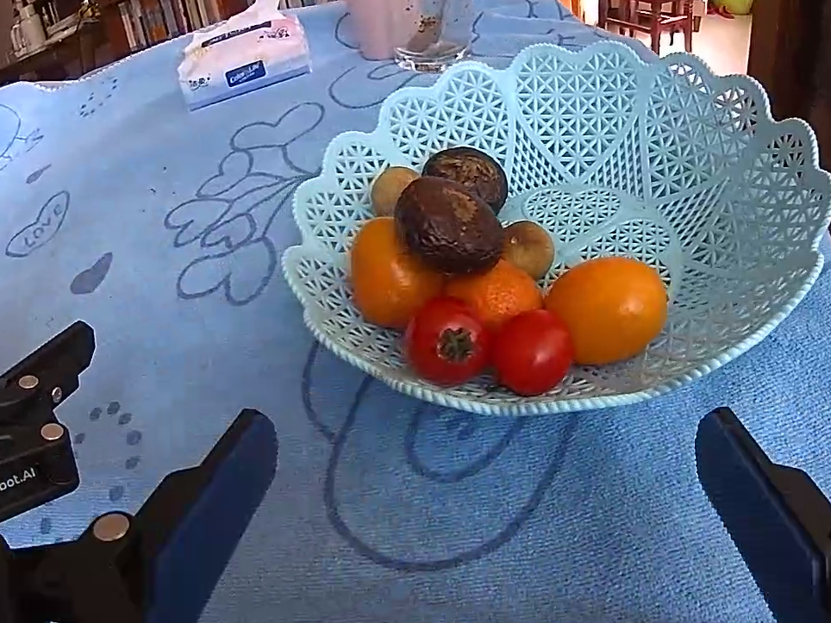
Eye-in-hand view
the dark wrinkled avocado at (446, 226), width 3.8 cm
Does the small yellow-brown fruit at (527, 249) or the scalloped turquoise plastic lattice basket at (666, 163) sit farther from the camera? the scalloped turquoise plastic lattice basket
Give me the depth of the dark wrinkled avocado at (446, 226). 16.3 cm
